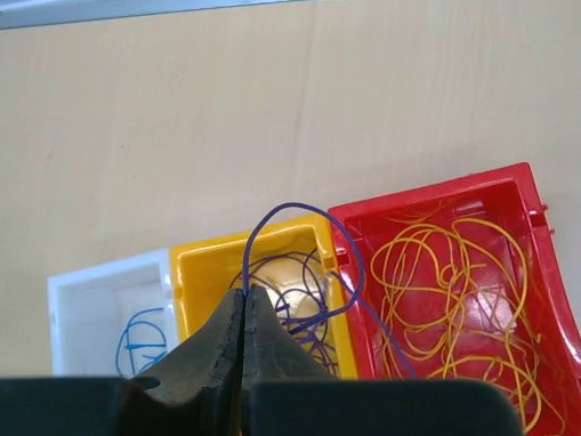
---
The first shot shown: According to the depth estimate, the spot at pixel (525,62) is 0.349 m from the camera.
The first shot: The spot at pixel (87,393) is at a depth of 0.032 m.
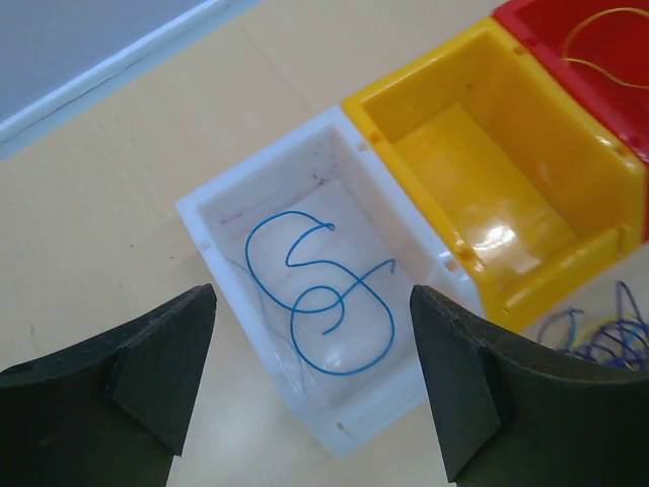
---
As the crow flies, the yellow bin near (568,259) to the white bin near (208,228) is 0.227 m.
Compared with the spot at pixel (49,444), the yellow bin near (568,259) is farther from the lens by 0.181 m.
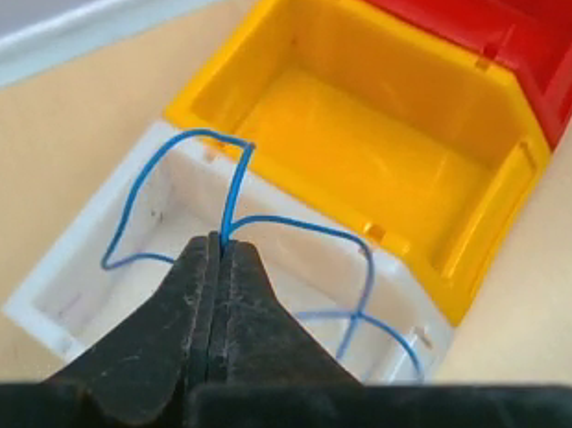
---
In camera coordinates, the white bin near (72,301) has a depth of 0.358 m.
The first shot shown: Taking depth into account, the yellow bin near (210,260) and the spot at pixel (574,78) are 0.293 m apart.
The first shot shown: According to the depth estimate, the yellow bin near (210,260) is 0.327 m from the camera.
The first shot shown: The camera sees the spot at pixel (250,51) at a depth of 0.428 m.
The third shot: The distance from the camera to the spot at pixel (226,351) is 0.088 m.
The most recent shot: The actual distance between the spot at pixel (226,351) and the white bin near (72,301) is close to 0.288 m.
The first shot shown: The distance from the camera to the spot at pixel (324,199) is 0.381 m.
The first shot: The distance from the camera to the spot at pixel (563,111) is 0.335 m.
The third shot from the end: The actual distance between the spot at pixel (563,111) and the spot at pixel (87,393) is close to 0.380 m.
